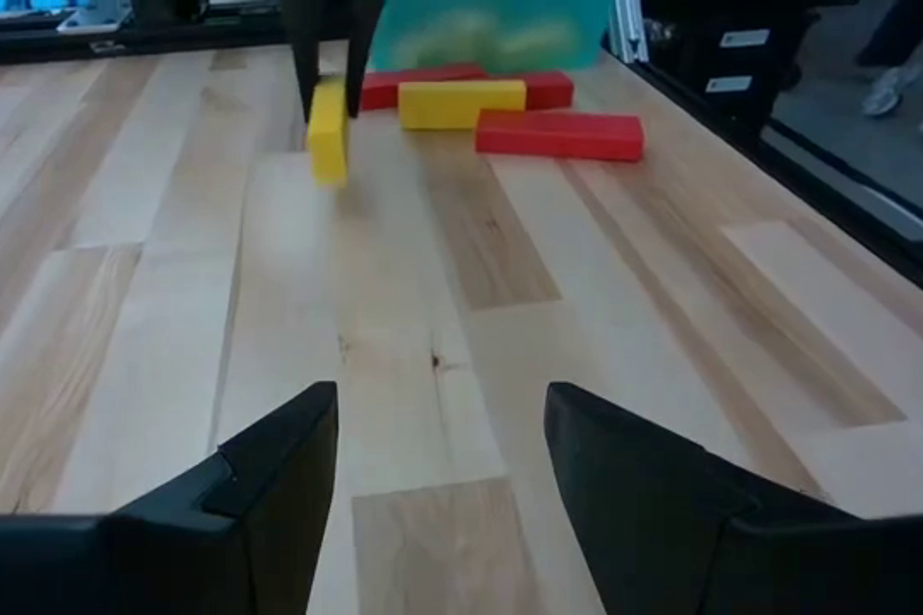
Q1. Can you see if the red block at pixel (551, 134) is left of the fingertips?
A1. no

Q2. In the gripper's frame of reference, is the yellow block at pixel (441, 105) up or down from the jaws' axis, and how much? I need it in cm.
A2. 5.9 up

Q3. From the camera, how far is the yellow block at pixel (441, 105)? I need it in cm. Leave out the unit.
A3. 33.1

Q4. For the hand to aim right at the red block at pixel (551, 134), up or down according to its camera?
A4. up

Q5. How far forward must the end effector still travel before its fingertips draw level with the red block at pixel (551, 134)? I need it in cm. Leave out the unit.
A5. 22.1

